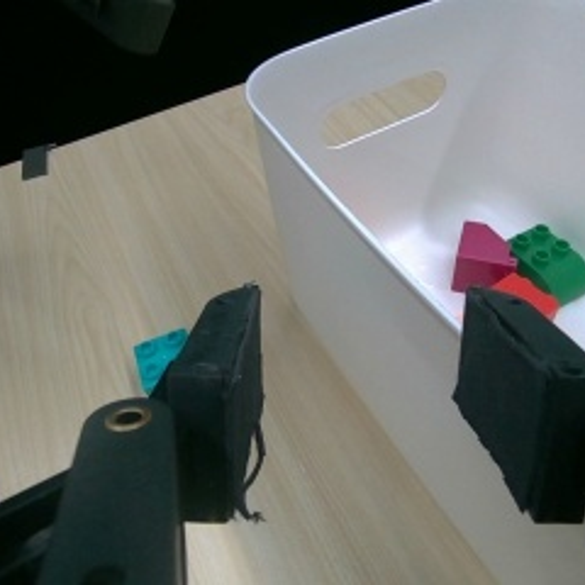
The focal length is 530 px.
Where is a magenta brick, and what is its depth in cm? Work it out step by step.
Pixel: (486, 262)
Endpoints: (456, 255), (516, 265)
Span in the image = √((516 − 456)² + (265 − 255)²) = 61 px
Actual span ≈ 3.4 cm
Distance from the camera = focal length × actual span ÷ span in the image = 530 × 3.4 ÷ 61 = 29.5 cm
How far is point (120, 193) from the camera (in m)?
0.426
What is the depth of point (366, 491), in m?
0.259
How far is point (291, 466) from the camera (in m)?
0.270
